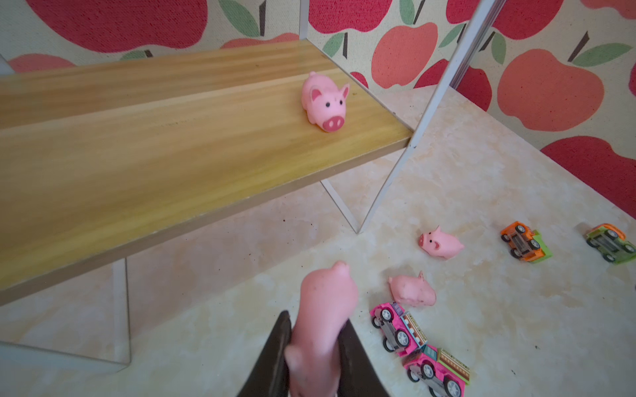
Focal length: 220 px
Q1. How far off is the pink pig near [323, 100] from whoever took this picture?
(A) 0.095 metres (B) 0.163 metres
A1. (B) 0.163 metres

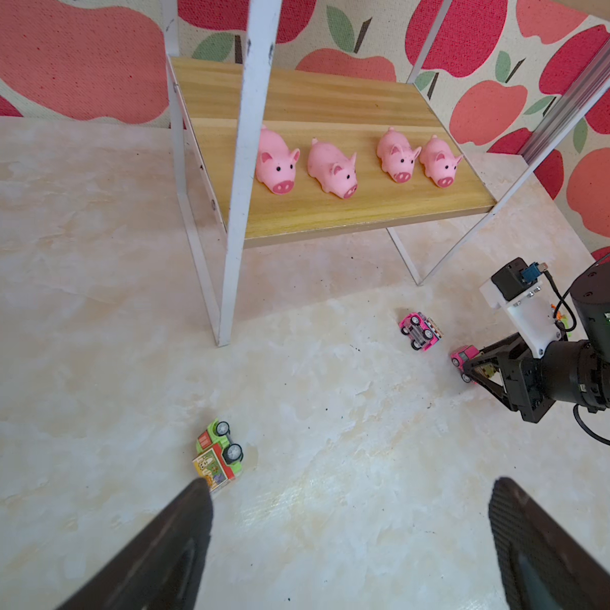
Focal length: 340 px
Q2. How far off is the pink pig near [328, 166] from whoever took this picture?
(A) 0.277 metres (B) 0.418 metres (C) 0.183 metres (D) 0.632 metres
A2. (A) 0.277 metres

